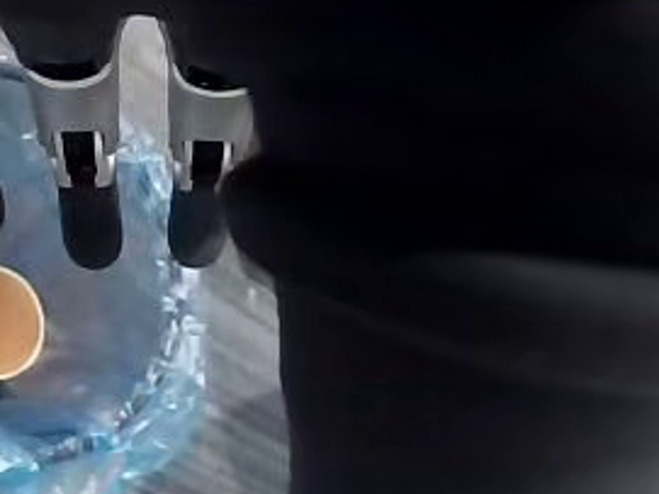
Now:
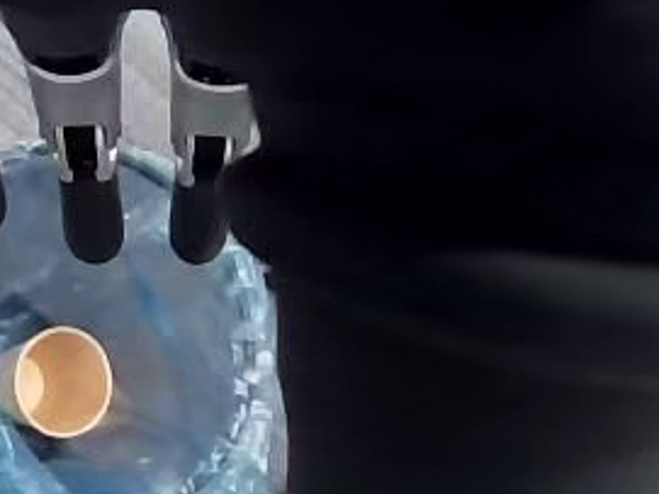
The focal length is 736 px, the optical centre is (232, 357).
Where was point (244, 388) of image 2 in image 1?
[173, 304]
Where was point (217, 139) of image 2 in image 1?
on the gripper
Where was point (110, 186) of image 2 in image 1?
on the gripper
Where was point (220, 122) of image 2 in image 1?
on the gripper
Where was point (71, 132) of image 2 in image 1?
on the gripper
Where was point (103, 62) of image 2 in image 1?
on the gripper
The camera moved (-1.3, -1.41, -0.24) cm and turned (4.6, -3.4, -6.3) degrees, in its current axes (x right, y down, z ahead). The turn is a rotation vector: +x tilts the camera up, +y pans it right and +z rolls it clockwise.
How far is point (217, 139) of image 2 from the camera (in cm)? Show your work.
Same point in image 1: it moves with the camera, so can't triangulate
Estimated depth ≈ 13.9 cm
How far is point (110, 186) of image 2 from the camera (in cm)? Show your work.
Same point in image 1: it moves with the camera, so can't triangulate
Estimated depth ≈ 16.9 cm
